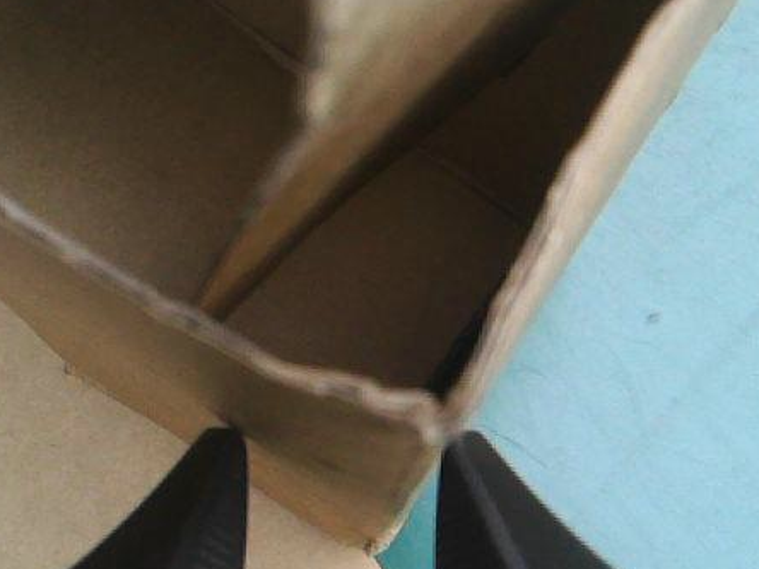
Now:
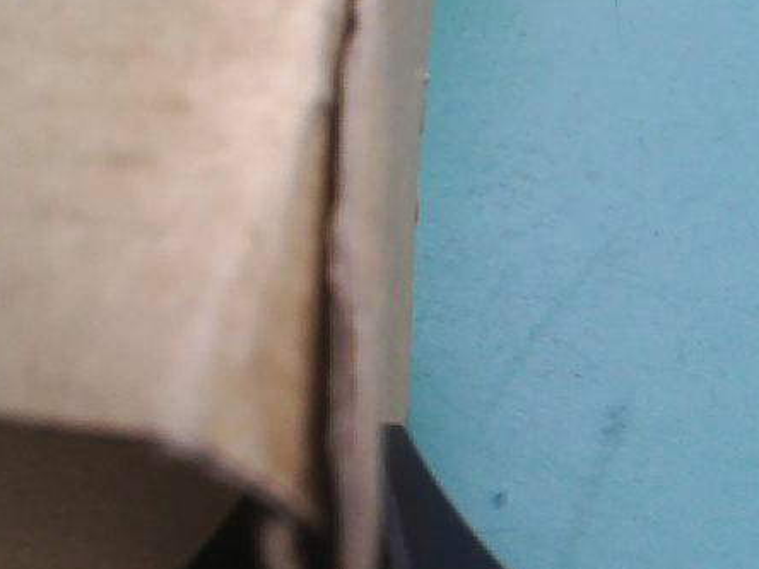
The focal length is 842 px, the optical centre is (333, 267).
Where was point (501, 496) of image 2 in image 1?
[655, 316]
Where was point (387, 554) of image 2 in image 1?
on the gripper
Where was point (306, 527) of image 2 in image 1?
on the gripper
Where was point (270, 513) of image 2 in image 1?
on the gripper
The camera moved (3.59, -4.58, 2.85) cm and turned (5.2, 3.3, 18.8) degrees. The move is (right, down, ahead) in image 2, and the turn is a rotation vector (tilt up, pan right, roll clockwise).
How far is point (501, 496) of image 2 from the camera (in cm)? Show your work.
In image 1: (655, 316)
Lens distortion: small
Without the rotation = (655, 316) rotated by (-5.2, -3.3, -18.8) degrees = (613, 293)
Disparity in y = 293 − 496 = -203 px
Pixels from centre = 293 − 267 = 26 px
Depth = (focal length × move down − pixels from centre × move ahead) / disparity = (842 × (-4.58) − 26 × 2.85) / (-203) = (-3856.36 − 74.1) / (-203) = -3930.46 / (-203) = 19.4 cm
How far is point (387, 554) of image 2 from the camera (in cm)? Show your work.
In image 1: it moves with the camera, so can't triangulate
Depth by eye ≈ 8.8 cm
